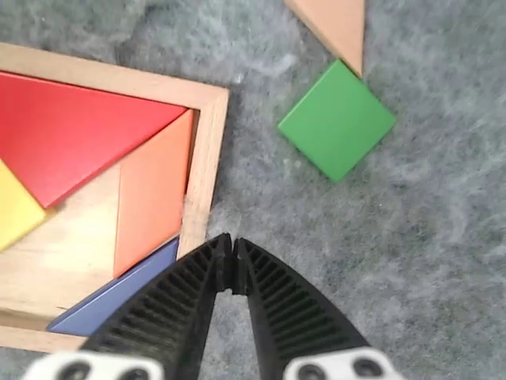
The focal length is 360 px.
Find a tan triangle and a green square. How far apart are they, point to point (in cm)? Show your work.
Tan triangle: pixel (332, 24), depth ~ 13.8 cm
Green square: pixel (337, 119), depth ~ 14.5 cm
Offset in the image plane ~ 3.5 cm
Depth offset = 14.5 - 13.8 = 0.7 cm
Total distance = sqrt(offset in the image plane**2 + depth offset**2) = sqrt(3.5**2 + 0.7**2) = 3.6 cm
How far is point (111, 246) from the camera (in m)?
0.15
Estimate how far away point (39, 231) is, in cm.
15.2
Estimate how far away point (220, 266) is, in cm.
11.6
